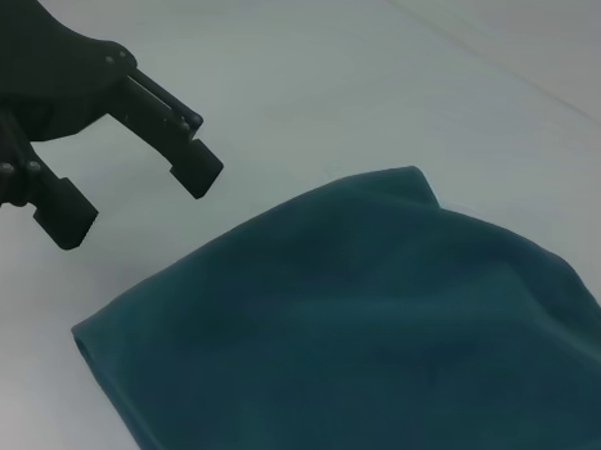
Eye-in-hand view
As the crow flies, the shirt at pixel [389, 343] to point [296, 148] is nineteen centimetres.
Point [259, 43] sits sixty-eight centimetres from the camera.
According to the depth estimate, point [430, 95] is sixty centimetres from the camera.
